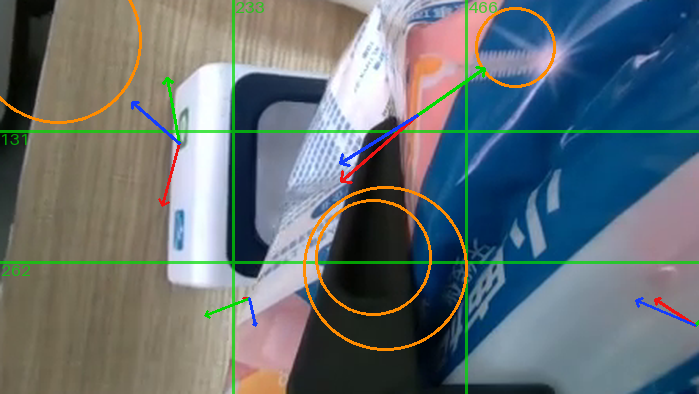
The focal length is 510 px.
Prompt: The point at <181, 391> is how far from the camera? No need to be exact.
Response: 25 centimeters

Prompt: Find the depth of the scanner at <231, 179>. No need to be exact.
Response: 21 centimeters

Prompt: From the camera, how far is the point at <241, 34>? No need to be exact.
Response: 27 centimeters

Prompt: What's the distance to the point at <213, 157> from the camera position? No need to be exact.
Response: 21 centimeters

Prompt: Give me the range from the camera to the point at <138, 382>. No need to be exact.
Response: 24 centimeters

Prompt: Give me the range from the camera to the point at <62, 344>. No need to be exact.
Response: 23 centimeters

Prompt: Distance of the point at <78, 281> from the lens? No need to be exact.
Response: 24 centimeters

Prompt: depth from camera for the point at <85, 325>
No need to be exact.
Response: 24 centimeters

